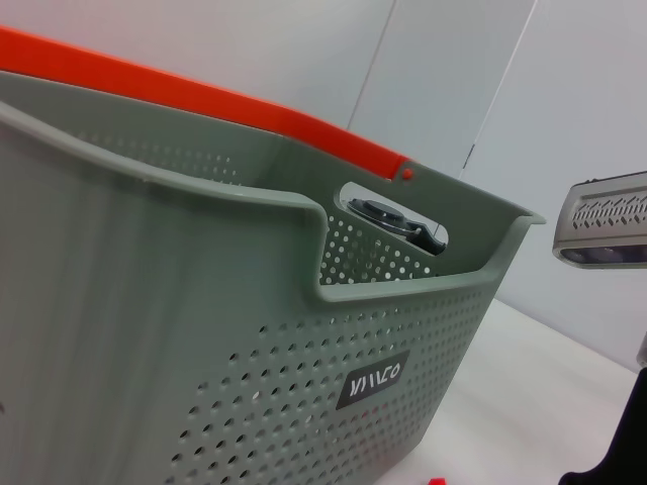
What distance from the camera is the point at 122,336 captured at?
0.599ft

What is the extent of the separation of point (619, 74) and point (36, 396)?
0.878 meters

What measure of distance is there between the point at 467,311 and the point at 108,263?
0.838ft

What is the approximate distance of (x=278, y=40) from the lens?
543 mm

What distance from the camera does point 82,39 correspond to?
16.06 inches

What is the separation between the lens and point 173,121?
453 mm

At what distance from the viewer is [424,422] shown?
426 millimetres

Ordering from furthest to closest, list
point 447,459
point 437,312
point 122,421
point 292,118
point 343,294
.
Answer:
point 292,118 → point 447,459 → point 437,312 → point 343,294 → point 122,421

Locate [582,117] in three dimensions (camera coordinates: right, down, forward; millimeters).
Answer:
(379, -184, 888)

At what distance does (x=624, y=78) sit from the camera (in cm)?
85.3

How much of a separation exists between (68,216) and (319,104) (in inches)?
18.89

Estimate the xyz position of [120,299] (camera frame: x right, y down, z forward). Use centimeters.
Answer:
(-5.6, 1.5, 17.8)

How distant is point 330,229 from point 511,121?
53.3 centimetres

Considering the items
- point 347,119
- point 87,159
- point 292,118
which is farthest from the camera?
point 347,119

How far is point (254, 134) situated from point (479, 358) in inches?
14.42

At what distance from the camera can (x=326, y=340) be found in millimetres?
255

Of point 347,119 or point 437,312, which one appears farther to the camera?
point 347,119

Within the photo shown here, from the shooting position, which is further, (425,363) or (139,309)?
(425,363)

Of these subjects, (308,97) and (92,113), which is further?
(308,97)

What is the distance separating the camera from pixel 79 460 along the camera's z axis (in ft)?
0.641

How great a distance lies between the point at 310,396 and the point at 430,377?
13.3 centimetres

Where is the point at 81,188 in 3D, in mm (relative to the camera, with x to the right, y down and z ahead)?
(-63, -16, 167)

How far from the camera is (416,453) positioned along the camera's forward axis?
0.458m
